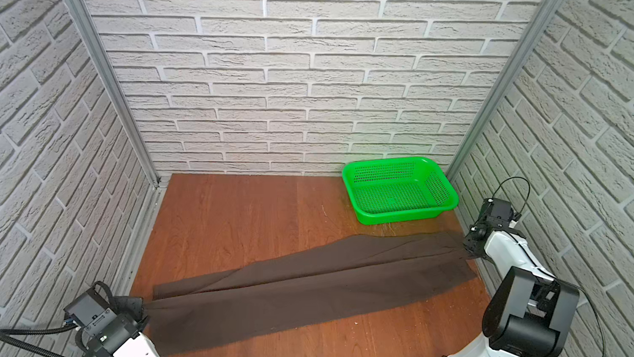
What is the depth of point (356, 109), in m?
1.054
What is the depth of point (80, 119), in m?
0.820
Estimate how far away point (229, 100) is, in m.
1.021
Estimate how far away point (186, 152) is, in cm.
118.7
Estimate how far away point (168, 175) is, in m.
1.254
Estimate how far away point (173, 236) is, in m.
1.055
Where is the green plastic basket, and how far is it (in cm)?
(379, 190), 121.6 cm
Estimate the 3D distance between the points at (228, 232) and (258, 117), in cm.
41.4
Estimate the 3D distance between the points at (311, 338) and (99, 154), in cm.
81.2
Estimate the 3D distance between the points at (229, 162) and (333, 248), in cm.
53.2
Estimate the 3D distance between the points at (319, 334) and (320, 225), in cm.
37.9
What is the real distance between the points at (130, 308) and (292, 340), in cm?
42.3
